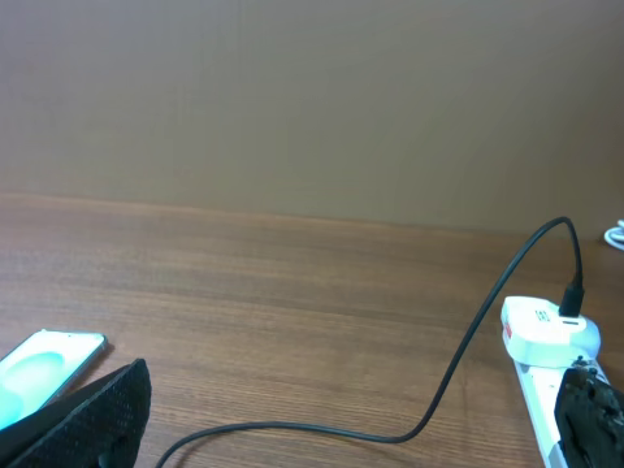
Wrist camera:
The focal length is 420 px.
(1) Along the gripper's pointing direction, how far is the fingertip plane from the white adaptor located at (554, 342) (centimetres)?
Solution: 18.9 centimetres
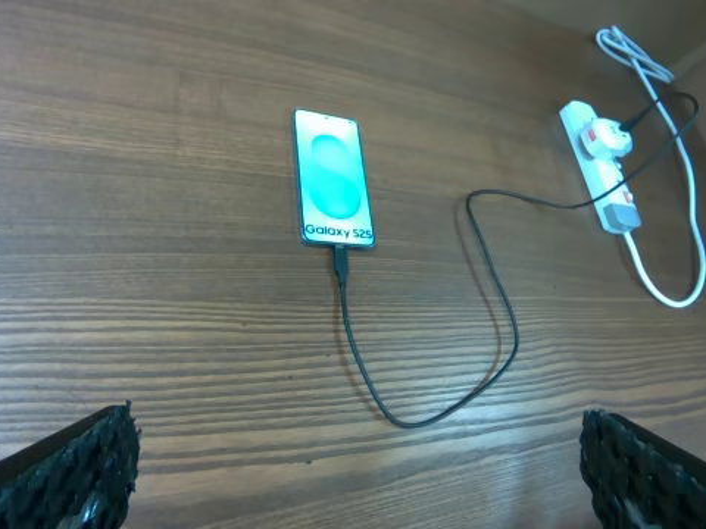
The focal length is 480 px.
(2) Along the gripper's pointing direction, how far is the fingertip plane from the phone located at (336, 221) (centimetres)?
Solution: 33.3 centimetres
